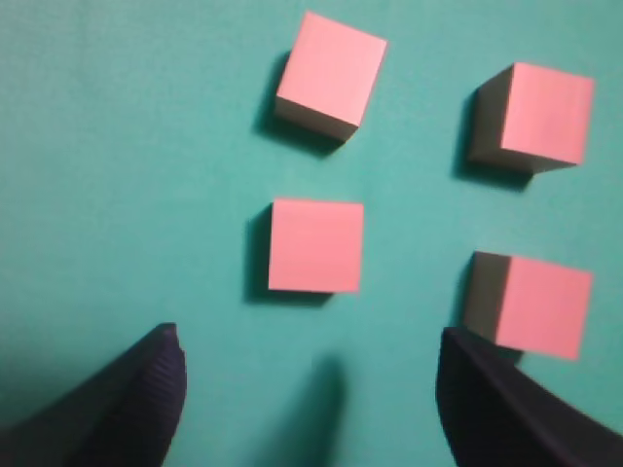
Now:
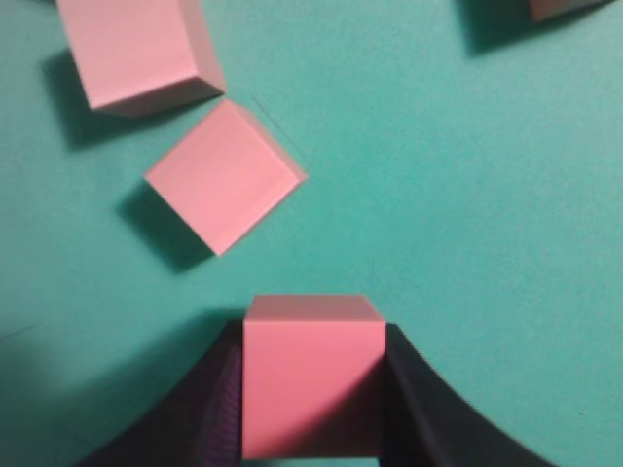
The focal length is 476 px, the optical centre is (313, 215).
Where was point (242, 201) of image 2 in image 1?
out of view
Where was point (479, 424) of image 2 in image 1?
on the gripper
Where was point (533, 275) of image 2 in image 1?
out of view
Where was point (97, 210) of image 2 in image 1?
out of view
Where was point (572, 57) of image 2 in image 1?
out of view
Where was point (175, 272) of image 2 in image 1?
out of view
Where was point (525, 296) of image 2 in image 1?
out of view
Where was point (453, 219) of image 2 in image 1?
out of view
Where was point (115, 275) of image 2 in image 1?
out of view
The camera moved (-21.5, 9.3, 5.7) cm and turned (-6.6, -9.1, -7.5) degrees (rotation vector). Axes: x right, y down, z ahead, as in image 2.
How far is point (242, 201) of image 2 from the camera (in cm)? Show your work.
Same point in image 1: out of view, so can't triangulate
Depth by eye ≈ 13.0 cm
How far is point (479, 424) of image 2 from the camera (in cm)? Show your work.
Same point in image 1: it moves with the camera, so can't triangulate
Depth by eye ≈ 7.6 cm
